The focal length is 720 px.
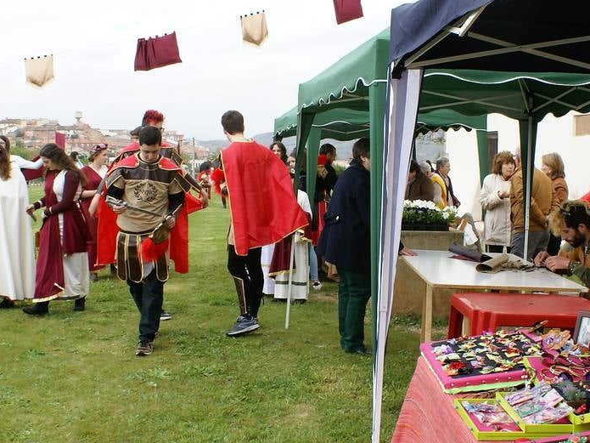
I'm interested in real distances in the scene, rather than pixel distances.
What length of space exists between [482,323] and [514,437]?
1.87 metres

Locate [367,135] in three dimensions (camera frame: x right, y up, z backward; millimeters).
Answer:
(1251, 1482, -12472)

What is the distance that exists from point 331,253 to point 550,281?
1641 millimetres

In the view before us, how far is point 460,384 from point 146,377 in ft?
10.3

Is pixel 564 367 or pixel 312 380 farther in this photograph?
pixel 312 380

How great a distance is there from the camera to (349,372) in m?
5.22

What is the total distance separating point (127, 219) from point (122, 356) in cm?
113

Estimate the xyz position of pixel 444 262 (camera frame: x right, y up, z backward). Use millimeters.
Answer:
(1193, -326, -5742)

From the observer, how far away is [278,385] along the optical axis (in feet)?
16.2

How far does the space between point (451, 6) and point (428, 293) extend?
8.70 feet

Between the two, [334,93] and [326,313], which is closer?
[334,93]

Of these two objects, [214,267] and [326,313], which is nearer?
[326,313]

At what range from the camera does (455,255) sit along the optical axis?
20.2 ft

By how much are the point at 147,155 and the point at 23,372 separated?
1.84m

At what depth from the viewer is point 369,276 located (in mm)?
5601

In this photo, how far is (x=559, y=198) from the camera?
826cm

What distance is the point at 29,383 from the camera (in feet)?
16.5

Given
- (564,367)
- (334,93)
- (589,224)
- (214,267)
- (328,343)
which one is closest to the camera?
(564,367)

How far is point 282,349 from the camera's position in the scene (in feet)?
19.4

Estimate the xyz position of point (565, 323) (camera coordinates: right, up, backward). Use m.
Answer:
(1.42, -0.53, -3.77)

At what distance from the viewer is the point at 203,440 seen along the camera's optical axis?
399 cm

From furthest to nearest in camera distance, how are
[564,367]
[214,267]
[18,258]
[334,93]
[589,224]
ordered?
1. [214,267]
2. [18,258]
3. [334,93]
4. [589,224]
5. [564,367]

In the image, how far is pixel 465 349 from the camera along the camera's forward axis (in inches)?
116
